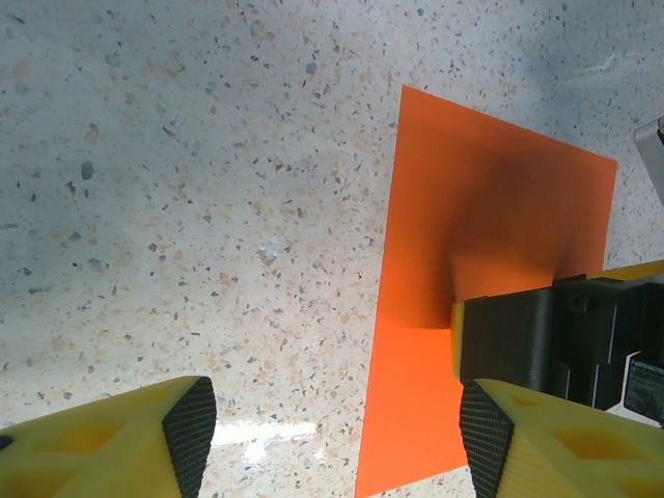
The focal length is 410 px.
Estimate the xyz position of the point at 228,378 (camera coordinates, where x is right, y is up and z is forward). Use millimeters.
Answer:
(-38, -48, 149)

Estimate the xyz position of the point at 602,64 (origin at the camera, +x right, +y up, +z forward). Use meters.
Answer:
(0.170, 0.116, 0.252)

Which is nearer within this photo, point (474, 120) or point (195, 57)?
point (195, 57)

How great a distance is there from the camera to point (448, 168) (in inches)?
7.63

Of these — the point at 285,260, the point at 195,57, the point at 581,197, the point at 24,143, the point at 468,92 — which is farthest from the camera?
the point at 581,197

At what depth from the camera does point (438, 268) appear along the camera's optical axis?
0.197 metres

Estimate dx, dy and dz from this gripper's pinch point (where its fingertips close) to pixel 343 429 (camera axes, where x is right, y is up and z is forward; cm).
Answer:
(0.4, -4.6, 8.6)

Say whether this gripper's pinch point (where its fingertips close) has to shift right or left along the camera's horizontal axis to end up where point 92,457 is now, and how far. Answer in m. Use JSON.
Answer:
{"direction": "left", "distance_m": 0.036}

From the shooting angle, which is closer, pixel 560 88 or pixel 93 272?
pixel 93 272

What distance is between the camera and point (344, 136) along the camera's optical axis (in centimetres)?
16.3

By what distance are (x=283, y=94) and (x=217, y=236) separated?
0.187 ft

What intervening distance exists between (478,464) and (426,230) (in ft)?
0.399

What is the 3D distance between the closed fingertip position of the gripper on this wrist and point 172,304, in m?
0.071

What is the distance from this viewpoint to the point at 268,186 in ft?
0.488

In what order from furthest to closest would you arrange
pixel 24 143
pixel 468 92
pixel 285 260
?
pixel 468 92 → pixel 285 260 → pixel 24 143

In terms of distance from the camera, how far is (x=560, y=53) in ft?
0.752

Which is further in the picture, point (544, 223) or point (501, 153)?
point (544, 223)

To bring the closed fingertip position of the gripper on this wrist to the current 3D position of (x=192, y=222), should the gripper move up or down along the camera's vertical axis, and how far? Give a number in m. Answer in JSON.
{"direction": "up", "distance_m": 0.043}

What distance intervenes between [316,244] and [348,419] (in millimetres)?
81

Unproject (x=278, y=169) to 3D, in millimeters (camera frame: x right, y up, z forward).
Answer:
(-20, 29, 150)

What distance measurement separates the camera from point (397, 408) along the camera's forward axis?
194mm

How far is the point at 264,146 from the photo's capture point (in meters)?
0.146

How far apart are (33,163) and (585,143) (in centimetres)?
28.3

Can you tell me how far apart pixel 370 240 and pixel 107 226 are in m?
0.100

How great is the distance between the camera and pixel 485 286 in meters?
0.217

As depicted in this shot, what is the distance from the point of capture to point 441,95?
0.187 metres

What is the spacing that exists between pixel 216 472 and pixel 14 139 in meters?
0.129
